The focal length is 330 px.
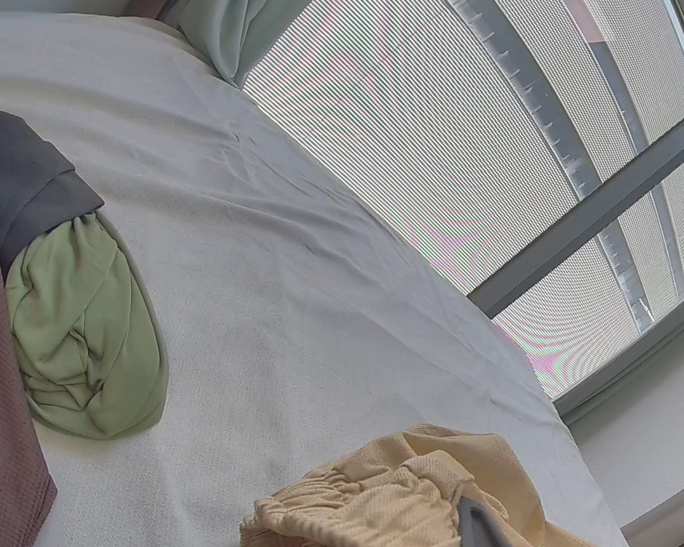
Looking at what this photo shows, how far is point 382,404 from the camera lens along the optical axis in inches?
14.21

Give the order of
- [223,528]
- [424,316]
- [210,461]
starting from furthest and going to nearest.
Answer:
1. [424,316]
2. [210,461]
3. [223,528]

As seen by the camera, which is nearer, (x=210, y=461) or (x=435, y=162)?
(x=210, y=461)

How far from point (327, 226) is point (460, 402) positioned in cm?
41.8

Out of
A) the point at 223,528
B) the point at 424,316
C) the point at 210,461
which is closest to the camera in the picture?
the point at 223,528

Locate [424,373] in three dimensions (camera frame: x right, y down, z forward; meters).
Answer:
(0.128, 0.158, 0.495)

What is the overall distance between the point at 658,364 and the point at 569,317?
0.790 meters

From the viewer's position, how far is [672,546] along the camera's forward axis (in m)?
0.918

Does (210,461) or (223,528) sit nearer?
(223,528)

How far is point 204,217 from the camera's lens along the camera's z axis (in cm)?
38.3

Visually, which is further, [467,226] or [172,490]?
[467,226]

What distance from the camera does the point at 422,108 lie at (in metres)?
1.074

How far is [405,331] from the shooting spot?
0.564m

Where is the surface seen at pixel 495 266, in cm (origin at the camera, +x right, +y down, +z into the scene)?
(69.6, -4.7, 141.1)

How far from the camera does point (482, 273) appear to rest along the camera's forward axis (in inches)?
56.22

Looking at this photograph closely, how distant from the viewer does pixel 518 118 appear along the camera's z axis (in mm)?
1079

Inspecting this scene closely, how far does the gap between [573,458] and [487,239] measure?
3.131 ft

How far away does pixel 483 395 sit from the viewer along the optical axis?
1.995ft

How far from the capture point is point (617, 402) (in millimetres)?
1416

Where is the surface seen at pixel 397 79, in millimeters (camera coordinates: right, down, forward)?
(149, -645, 1026)

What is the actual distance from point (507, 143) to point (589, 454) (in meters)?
1.807

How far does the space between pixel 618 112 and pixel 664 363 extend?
1.509 metres

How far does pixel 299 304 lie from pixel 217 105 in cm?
55.2
